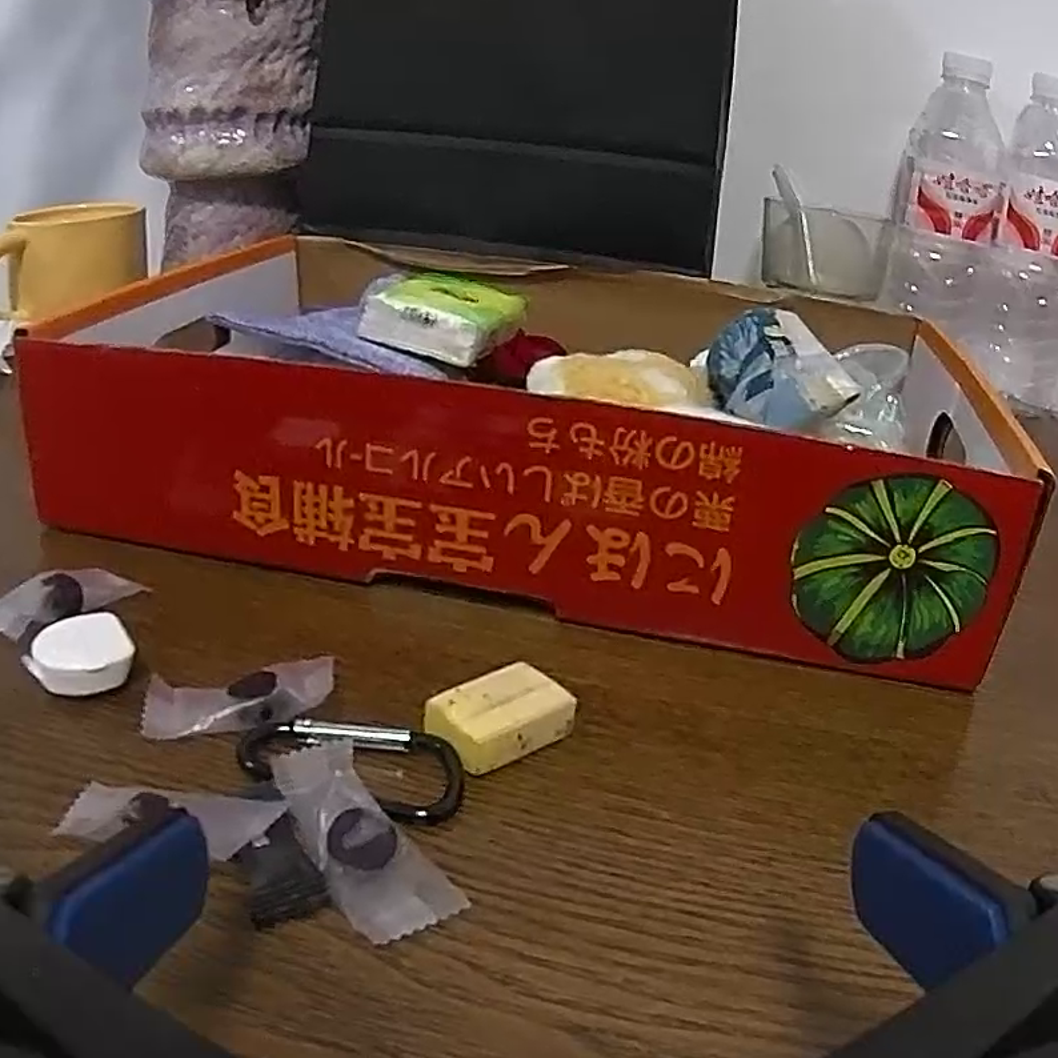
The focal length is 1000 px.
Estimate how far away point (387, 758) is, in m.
0.233
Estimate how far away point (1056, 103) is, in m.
0.509
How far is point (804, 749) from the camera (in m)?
0.250
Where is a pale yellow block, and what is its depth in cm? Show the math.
Position in the image: (504, 714)
Endpoints: (443, 740), (565, 690)
Size in pixels = √((565 − 443)² + (740 − 690)²) = 132 px
Real size ≈ 3.3 cm
Depth = focal length × real size ÷ size in pixels = 1000 × 3.3 ÷ 132 = 25.0 cm
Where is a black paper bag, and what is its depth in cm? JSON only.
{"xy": [527, 23], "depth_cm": 50.9}
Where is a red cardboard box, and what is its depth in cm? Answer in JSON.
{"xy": [645, 521], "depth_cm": 27.4}
